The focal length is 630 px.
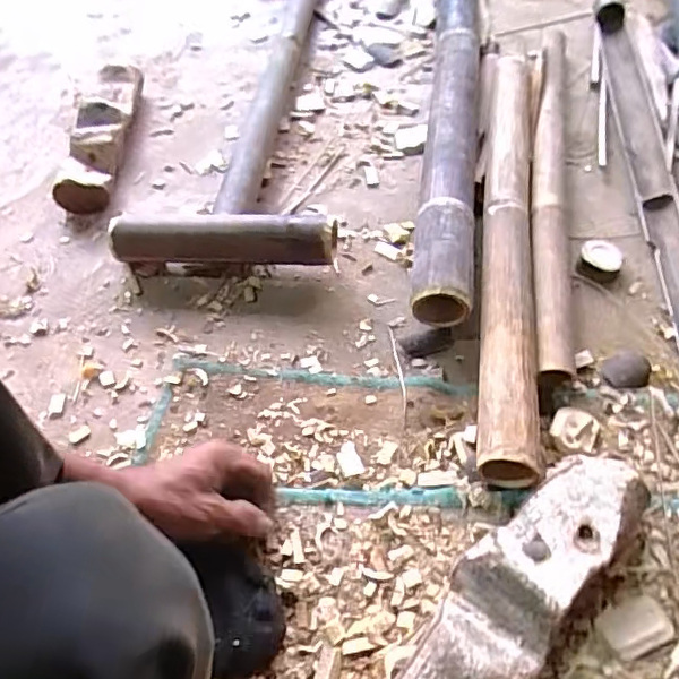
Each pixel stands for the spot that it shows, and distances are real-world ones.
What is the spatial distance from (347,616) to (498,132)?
1.959ft

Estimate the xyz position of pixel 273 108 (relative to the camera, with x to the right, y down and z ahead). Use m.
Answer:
(-0.093, -0.324, 0.882)

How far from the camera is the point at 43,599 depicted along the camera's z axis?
0.209 meters

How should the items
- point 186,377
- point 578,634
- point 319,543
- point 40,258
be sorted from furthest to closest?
point 40,258, point 186,377, point 319,543, point 578,634

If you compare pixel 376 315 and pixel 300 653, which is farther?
pixel 376 315

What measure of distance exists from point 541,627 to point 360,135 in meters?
0.672

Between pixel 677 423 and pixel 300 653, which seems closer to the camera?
pixel 300 653

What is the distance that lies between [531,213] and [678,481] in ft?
1.077

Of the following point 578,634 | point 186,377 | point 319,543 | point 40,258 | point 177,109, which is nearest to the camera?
point 578,634

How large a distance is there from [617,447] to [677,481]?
5.5 cm

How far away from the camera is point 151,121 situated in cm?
94.4

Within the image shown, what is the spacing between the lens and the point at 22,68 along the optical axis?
107.3 centimetres

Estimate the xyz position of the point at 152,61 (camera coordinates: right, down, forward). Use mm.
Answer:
(-310, -459, 1041)

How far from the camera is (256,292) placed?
28.67 inches

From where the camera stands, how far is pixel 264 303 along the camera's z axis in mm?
722

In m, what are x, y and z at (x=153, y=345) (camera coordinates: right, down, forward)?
(-0.205, 0.007, 0.693)

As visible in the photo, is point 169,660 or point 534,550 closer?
point 169,660

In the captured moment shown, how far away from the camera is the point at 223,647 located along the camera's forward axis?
47.5cm

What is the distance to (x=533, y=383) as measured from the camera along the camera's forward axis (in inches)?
22.81

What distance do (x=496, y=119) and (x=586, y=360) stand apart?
372 mm

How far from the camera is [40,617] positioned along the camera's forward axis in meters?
0.205

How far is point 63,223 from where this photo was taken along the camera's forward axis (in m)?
0.815

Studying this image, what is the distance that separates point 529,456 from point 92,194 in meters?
0.614
